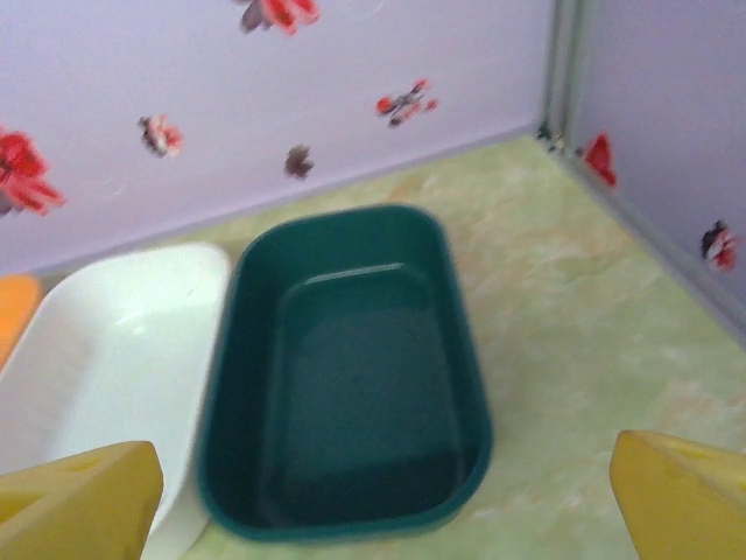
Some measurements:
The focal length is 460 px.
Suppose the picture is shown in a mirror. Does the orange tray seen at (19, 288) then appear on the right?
Yes.
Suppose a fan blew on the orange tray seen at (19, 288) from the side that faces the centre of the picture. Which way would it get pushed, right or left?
Left.
